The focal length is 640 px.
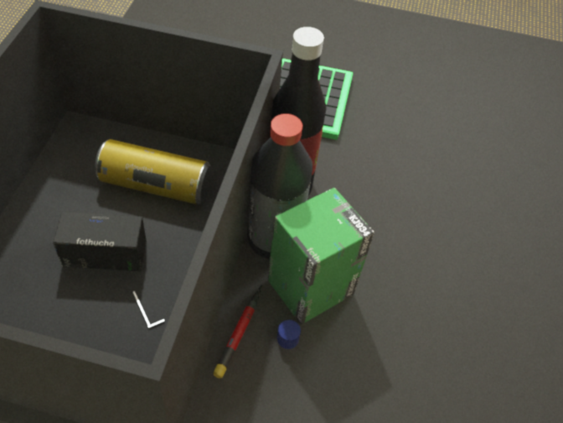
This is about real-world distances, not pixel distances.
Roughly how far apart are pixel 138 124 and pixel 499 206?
483 mm

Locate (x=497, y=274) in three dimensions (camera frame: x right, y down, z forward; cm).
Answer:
(25.3, 7.4, 76.2)

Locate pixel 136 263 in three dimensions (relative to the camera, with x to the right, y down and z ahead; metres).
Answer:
(-0.162, 0.058, 0.709)

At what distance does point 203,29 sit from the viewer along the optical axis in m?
0.997

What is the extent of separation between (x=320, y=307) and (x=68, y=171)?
1.197 ft

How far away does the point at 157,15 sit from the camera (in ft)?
3.314

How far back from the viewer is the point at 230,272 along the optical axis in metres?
0.716

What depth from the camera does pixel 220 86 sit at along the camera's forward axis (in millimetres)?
766

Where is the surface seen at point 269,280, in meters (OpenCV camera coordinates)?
(-0.014, 0.079, 0.729)

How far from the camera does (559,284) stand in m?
0.760

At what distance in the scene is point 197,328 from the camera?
23.07 inches

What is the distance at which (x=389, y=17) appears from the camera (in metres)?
1.048

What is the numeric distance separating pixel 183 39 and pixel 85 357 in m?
0.391

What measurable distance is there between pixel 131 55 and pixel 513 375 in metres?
0.561

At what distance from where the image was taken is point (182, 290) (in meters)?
0.524

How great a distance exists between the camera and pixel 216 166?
0.826 meters

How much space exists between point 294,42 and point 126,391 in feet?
1.193

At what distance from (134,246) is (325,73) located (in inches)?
16.01
